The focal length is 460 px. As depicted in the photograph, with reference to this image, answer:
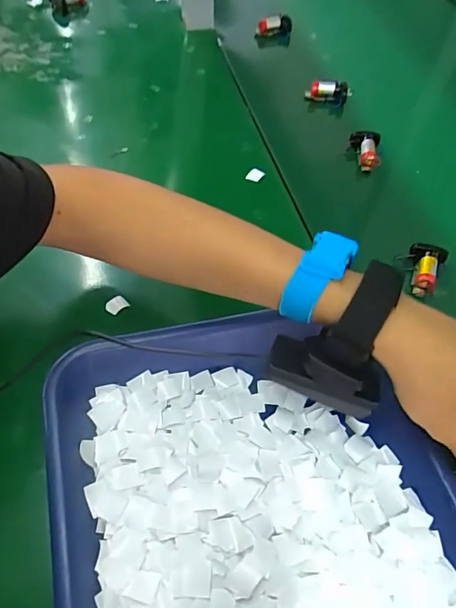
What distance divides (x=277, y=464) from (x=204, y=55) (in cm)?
57.5

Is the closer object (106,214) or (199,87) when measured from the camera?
(106,214)

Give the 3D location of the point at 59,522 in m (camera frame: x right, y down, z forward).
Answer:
(-0.099, 0.128, 0.260)

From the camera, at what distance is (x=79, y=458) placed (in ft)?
0.96

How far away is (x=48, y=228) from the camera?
30.3 cm

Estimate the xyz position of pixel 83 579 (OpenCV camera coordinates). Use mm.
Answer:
(-82, 157, 252)

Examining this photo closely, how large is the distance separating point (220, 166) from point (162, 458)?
33.0 centimetres

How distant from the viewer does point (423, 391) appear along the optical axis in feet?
0.84

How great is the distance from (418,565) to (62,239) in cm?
31.0

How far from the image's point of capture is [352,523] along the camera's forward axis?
293 millimetres

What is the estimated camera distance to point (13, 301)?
42.4 cm

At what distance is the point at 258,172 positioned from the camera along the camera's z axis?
503 millimetres

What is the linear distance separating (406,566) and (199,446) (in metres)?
0.15

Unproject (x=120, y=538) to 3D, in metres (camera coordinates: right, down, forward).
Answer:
(-0.067, 0.144, 0.274)

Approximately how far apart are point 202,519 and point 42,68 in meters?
0.57

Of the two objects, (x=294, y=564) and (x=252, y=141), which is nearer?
(x=294, y=564)

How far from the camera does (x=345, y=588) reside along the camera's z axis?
0.26 meters

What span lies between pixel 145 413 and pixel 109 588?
112mm

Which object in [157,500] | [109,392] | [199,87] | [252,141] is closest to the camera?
[157,500]

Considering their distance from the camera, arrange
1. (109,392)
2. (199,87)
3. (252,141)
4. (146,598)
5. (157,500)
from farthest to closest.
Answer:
(199,87) > (252,141) > (109,392) > (157,500) > (146,598)

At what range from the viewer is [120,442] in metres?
0.31

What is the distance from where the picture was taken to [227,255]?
0.908 feet

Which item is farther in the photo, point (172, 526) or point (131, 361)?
point (131, 361)
